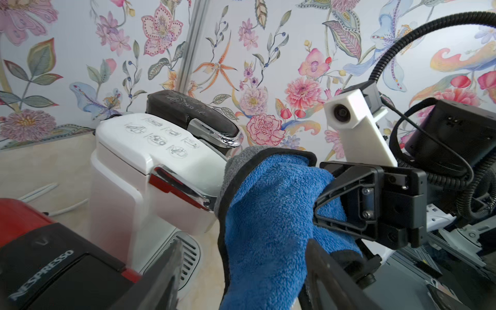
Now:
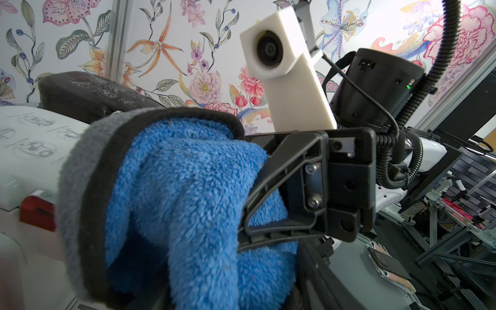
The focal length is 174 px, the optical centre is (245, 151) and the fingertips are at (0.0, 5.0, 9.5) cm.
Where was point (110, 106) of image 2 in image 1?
[189, 114]
